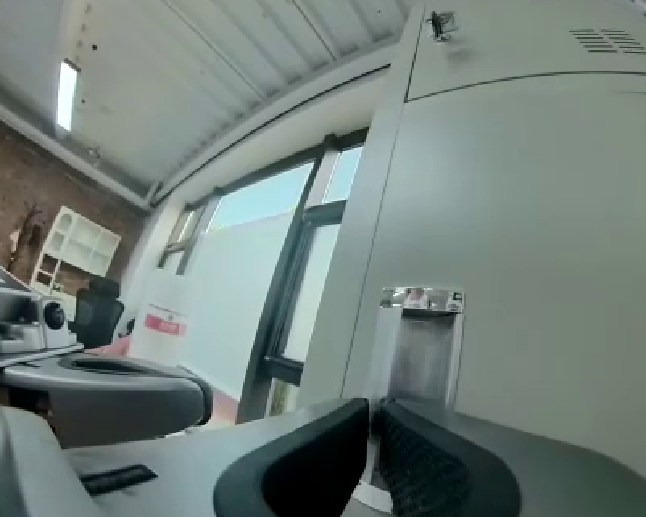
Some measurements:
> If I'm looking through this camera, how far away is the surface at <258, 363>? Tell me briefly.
44 in, roughly.
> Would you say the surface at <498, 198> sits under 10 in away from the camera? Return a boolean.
True
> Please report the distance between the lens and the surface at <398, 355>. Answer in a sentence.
The surface at <398, 355> sits about 4 in away.
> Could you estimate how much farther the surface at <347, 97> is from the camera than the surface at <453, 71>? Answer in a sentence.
Depth difference is 47 in.
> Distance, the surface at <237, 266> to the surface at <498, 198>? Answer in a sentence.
That's roughly 71 in.
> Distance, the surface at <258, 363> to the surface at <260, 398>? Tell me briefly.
Approximately 7 in.
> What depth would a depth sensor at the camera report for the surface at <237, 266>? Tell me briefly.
About 69 in.
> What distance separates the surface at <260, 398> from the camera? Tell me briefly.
Looks like 43 in.
